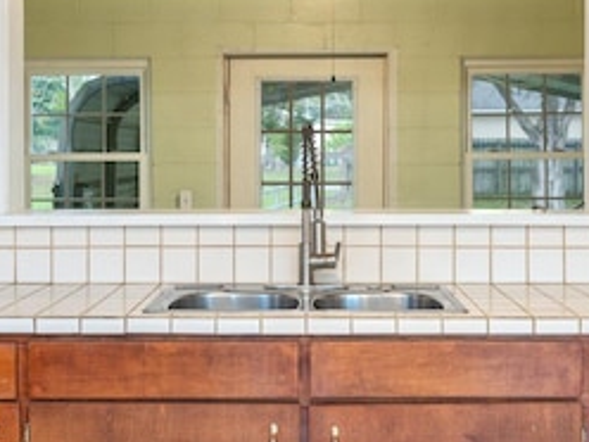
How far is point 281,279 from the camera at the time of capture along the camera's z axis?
2.78 meters

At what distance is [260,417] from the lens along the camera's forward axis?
222cm

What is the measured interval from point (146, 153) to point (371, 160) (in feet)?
3.83

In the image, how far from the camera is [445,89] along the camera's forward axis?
5.12 meters

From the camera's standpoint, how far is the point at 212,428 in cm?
223

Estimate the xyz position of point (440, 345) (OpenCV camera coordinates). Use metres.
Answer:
(0.32, 0.27, 2.21)

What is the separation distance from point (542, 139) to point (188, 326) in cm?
328

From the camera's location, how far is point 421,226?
2.76 m

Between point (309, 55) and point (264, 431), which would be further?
point (309, 55)

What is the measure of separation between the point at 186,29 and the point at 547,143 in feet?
6.36

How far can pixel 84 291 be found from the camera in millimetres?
2603

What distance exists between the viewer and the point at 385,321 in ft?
7.23

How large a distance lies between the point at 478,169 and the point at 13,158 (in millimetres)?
2898

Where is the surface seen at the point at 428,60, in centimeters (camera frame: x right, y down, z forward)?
(69, -83, 510)

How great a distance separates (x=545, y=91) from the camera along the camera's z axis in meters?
5.11

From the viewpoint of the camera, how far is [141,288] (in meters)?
2.66

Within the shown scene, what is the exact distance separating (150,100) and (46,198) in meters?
0.74

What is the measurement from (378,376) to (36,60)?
140 inches

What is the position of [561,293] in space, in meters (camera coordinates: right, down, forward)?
(0.68, 0.18, 2.55)

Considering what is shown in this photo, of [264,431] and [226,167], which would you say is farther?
[226,167]
